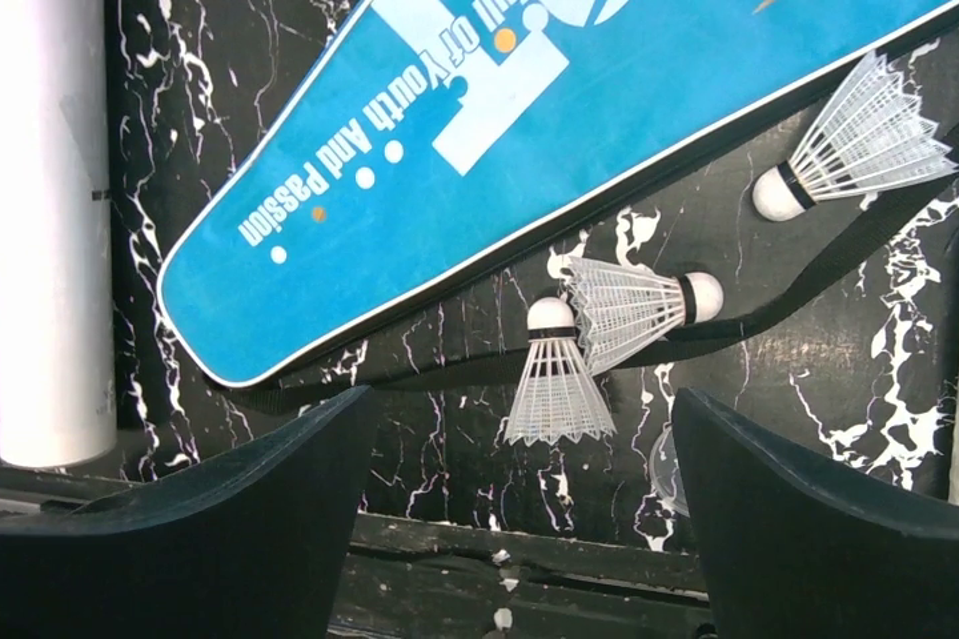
Operator: With x growing to the right, is centre_x minus the long white tube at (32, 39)'s x less than zero?
A. yes B. no
Robot: B
Operator: To make the white feather shuttlecock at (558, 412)'s bounding box enclose the long white tube as well, do you extend it on the left or right side?
A. left B. right
Robot: A
Operator: Suppose the image is rotated 180 degrees. Which of the long white tube or the white feather shuttlecock would end up nearer the top edge?
A. the long white tube B. the white feather shuttlecock
Robot: B
